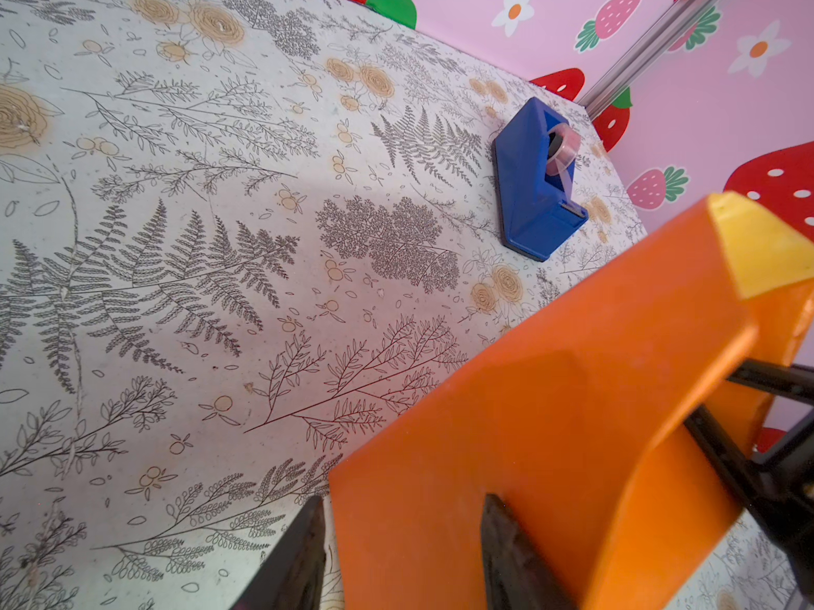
Input: How far away is the blue tape dispenser located at <536, 147> from the hand's fingertips? Tell me briefly.
Output: The blue tape dispenser located at <536, 147> lies roughly 0.364m from the fingertips.
